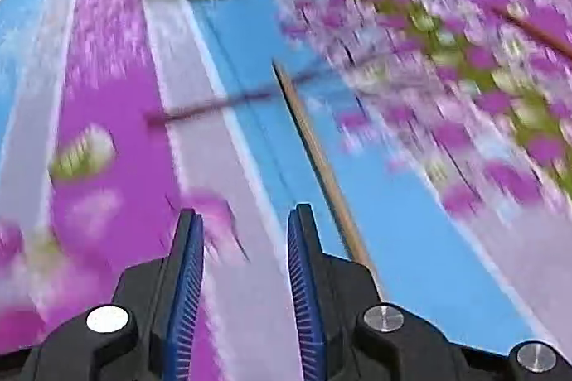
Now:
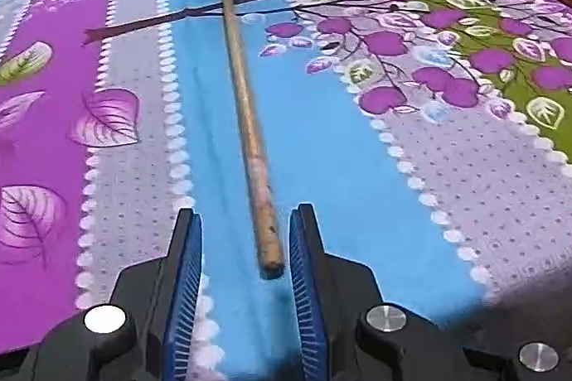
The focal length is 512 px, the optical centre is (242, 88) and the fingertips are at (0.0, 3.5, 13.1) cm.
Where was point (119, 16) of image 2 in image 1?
[173, 97]
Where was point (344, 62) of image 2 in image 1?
[417, 157]
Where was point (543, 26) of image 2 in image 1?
out of view
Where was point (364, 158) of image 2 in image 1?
[458, 262]
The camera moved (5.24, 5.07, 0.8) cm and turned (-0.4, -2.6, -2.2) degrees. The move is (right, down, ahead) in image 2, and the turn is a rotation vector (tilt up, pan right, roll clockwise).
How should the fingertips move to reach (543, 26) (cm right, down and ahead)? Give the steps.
Same point in image 1: out of view, so can't triangulate
Depth by eye ≈ 23.9 cm
Right of the camera ≈ 16.1 cm
Down from the camera ≈ -3.3 cm
From the fingertips = (right, down, depth) - fingertips = (16.1, -3.3, 23.9) - (0.0, 3.5, 13.1) = (16.1, -6.8, 10.8) cm
Would closing now pinch that exact spot? no
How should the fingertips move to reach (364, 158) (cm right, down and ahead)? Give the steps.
Same point in image 1: (458, 262)
Lens distortion: too large to triangulate
Depth by eye ≈ 18.2 cm
Right of the camera = (x - centre x) × depth / focal length = (364 - 242) × 18.2 / 512 = 4.3 cm
Down from the camera = (y - centre y) × depth / focal length = (158 - 88) × 18.2 / 512 = 2.5 cm
From the fingertips = (right, down, depth) - fingertips = (4.3, 2.5, 18.2) - (0.0, 3.5, 13.1) = (4.3, -1.0, 5.1) cm
Would closing now pinch that exact spot? no
